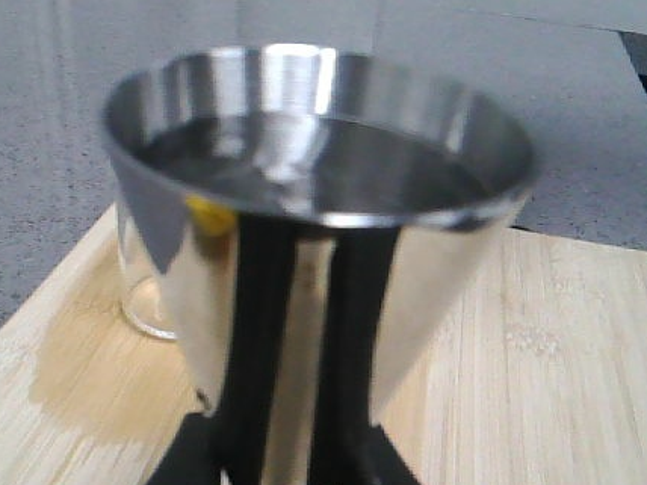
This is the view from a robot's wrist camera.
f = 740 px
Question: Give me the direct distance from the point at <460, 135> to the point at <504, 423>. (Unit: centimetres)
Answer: 17.4 centimetres

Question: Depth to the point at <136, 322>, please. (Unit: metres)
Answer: 0.270 metres

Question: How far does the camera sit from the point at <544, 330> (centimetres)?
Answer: 29.6 centimetres

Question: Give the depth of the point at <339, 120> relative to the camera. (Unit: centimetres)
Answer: 10.5 centimetres

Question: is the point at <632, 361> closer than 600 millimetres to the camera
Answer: yes

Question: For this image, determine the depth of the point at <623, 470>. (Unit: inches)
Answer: 9.4 inches

